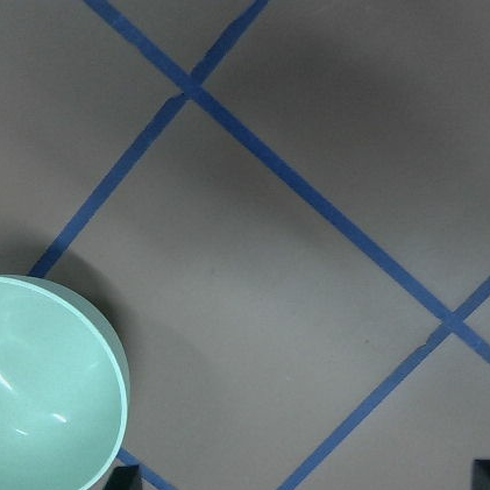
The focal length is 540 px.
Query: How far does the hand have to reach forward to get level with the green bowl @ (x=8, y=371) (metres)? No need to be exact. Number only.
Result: 0.21
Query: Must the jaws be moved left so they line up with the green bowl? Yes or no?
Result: yes
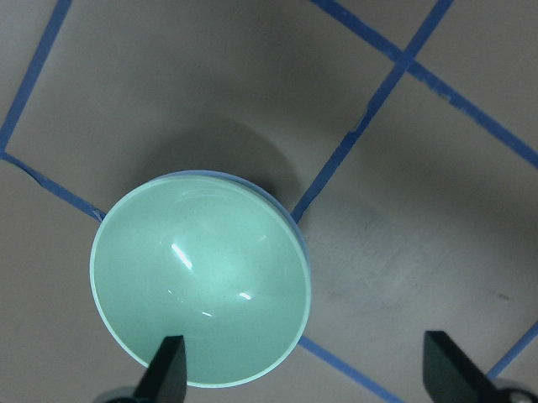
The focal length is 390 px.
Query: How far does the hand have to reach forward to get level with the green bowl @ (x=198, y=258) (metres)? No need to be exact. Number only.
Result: 0.17
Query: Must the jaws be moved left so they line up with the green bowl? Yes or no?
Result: yes
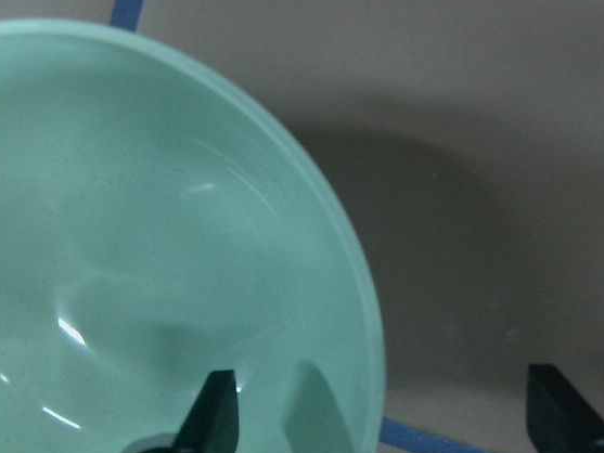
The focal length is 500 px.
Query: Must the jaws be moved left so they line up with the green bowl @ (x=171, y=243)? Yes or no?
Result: yes
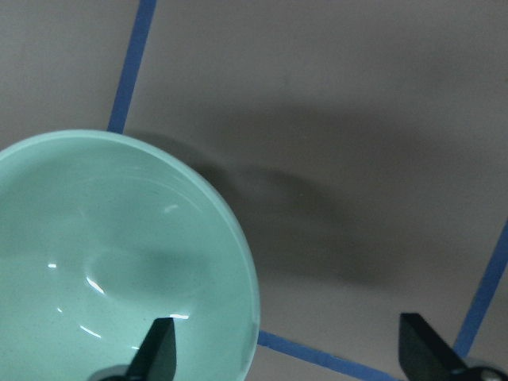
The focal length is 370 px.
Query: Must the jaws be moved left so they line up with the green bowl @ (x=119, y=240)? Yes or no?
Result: yes
